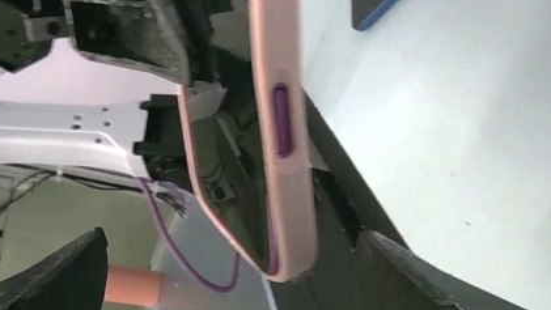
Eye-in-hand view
<question>how far is the phone at column 246, row 136 in front of gripper along the direction its pointing
[meters] Roughly is fine. Just the number.</question>
<answer>0.04</answer>
